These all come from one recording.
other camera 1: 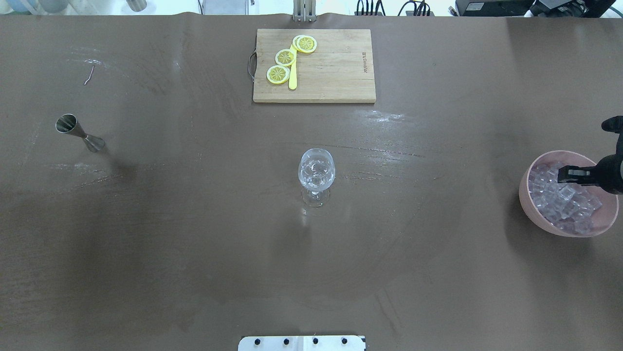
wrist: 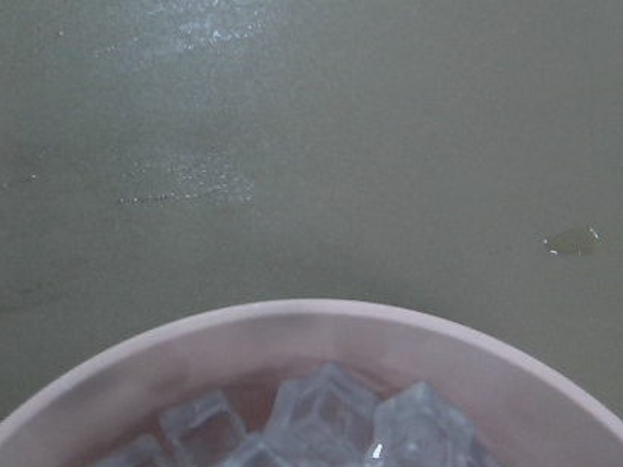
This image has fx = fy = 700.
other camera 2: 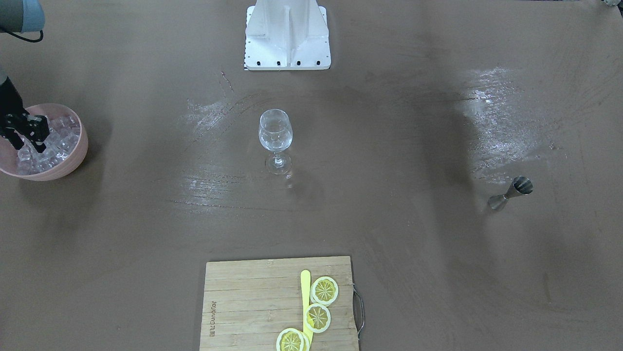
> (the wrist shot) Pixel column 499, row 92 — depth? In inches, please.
11.7
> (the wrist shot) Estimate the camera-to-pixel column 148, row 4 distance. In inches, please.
11.5
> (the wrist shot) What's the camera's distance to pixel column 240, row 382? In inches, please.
7.7
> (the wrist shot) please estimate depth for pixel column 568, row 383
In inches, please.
6.5
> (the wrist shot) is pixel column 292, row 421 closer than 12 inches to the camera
Yes.
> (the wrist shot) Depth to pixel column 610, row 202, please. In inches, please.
11.3
